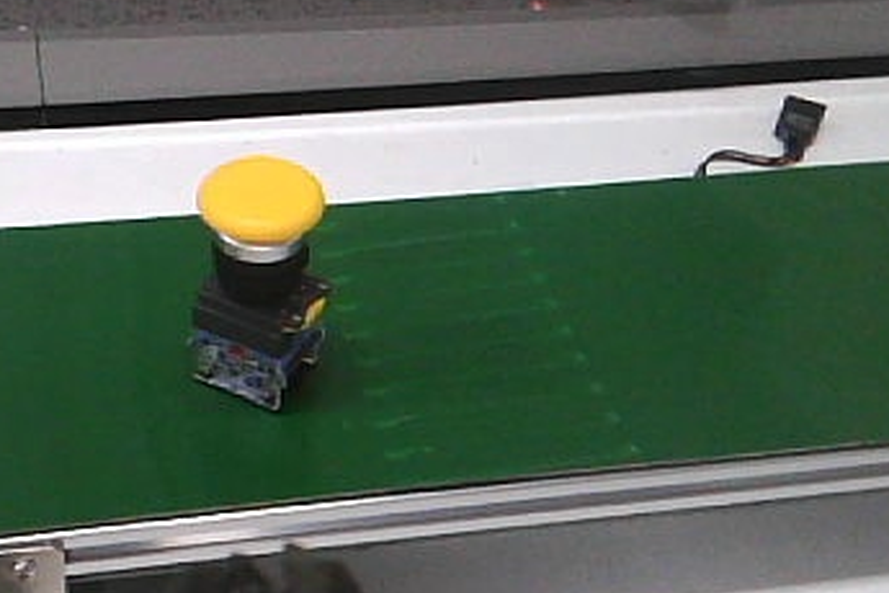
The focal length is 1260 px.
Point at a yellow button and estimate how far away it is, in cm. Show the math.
Pixel: (264, 199)
Edges: (199, 199), (323, 199)
Apparent span = 323 − 199 = 124 px
True span ≈ 3.7 cm
Distance = focal length × true span / apparent span = 1260 × 3.7 / 124 = 37.6 cm
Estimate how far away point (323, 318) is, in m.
0.442
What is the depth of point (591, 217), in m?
0.489
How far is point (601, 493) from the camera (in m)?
0.396
